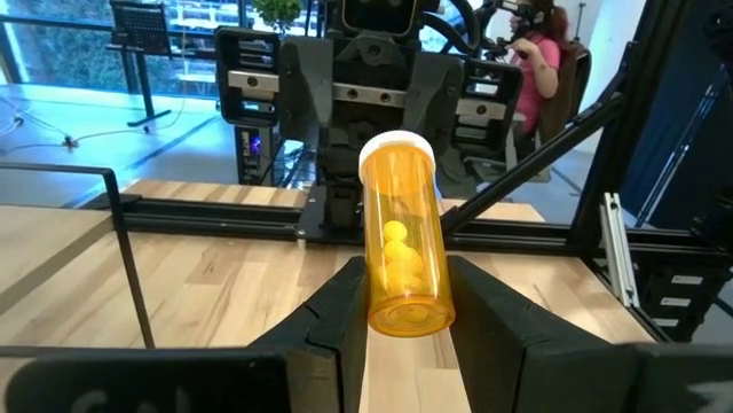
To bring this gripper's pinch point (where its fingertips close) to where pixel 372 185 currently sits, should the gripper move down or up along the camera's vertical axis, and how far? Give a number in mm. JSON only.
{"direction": "up", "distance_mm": 27}

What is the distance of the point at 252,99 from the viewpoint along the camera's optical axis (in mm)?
228

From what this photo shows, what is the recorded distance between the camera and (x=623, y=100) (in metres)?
0.457

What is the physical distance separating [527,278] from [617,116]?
23.6 cm

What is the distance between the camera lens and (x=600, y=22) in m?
3.296

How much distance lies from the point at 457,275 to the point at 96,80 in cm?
475.3

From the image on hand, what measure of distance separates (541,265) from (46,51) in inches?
192.03

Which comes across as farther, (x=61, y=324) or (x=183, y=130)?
(x=183, y=130)

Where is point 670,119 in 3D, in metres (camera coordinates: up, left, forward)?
(0.606, -2.021, 2.469)

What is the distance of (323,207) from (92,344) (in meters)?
0.331

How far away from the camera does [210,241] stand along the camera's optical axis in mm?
520

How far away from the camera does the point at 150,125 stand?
359.9 cm

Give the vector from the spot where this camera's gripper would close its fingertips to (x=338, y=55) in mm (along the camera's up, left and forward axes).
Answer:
(111, 29, 111)

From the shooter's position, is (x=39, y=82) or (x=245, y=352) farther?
(x=39, y=82)

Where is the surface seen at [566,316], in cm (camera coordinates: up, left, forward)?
(-12.4, -23.0, 43.2)

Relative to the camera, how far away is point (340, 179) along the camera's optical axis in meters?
0.506

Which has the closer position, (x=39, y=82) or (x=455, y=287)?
(x=455, y=287)

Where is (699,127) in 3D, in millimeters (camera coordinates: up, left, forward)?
(496, -1988, 2219)

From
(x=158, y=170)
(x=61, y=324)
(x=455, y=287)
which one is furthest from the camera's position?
(x=158, y=170)

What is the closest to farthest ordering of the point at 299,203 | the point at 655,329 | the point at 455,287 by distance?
the point at 455,287 → the point at 655,329 → the point at 299,203

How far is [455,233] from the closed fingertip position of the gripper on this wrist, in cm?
46.0

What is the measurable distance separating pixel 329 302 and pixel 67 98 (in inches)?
194.79

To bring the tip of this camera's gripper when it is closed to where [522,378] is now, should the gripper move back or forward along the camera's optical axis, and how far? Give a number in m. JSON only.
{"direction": "back", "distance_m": 0.050}

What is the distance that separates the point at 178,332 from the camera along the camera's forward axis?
366 mm

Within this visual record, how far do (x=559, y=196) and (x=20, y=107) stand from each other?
4.926 metres

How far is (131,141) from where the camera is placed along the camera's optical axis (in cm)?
319.2

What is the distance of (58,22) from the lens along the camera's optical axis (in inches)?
137.97
